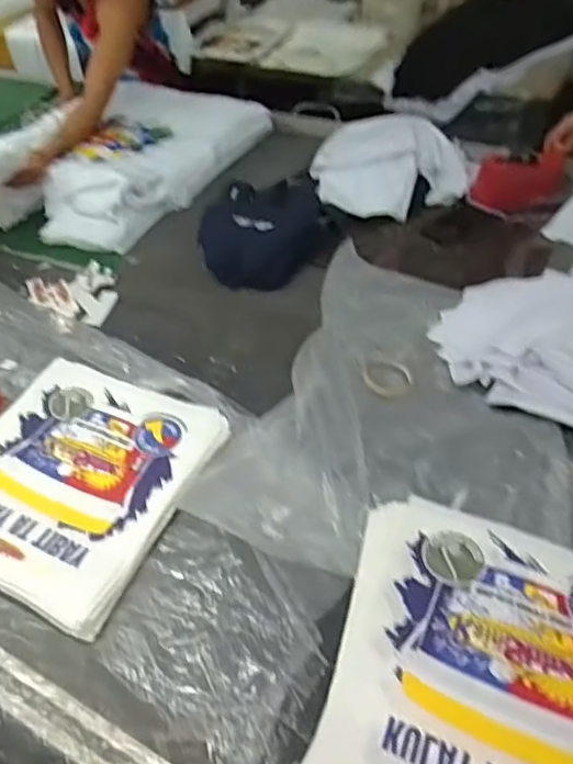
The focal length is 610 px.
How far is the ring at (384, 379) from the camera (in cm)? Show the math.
Edge pixels: (362, 378), (412, 378)
True size ≈ 8.6 cm
Size in the image = 412 - 362 = 50 px
Depth = focal length * true size / size in the image = 610 * 8.6 / 50 = 104.9 cm
